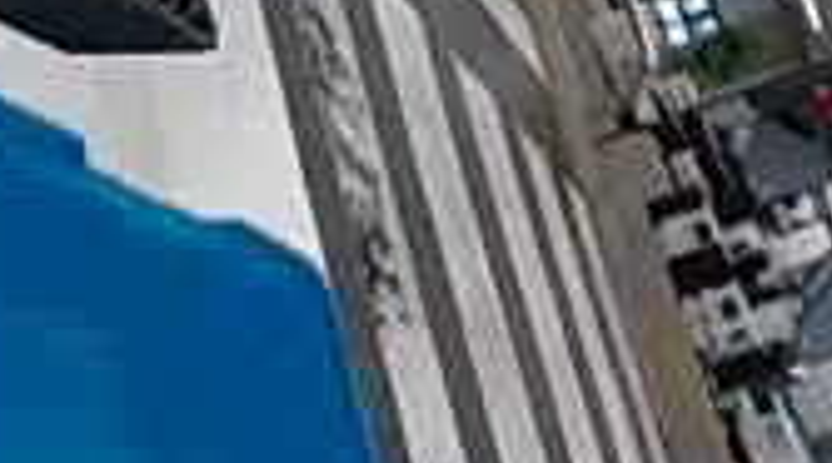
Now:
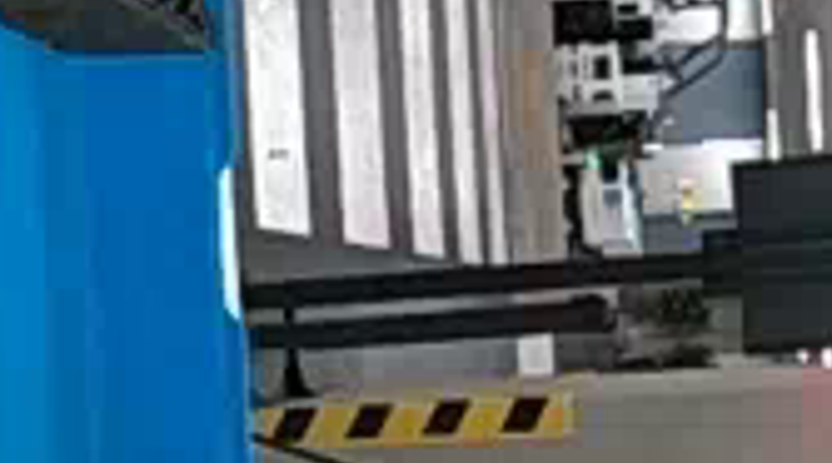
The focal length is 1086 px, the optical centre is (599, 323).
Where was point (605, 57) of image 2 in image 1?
[730, 298]
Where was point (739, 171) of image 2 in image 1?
out of view
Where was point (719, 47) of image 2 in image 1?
out of view
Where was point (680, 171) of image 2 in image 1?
out of view
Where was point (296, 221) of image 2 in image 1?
out of view
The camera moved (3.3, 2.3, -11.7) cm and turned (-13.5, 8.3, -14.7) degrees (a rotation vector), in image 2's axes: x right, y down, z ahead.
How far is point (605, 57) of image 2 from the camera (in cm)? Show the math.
In image 1: (730, 298)
Lens distortion: small
With the camera's turn undone = (730, 298) rotated by (13.5, -8.3, 14.7) degrees = (610, 54)
Shift in x = 610 − 605 = 5 px, too small to triangulate
Estimated depth ≈ 758.7 cm
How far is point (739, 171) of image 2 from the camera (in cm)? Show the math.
In image 1: out of view, so can't triangulate
Estimated depth ≈ 190.6 cm
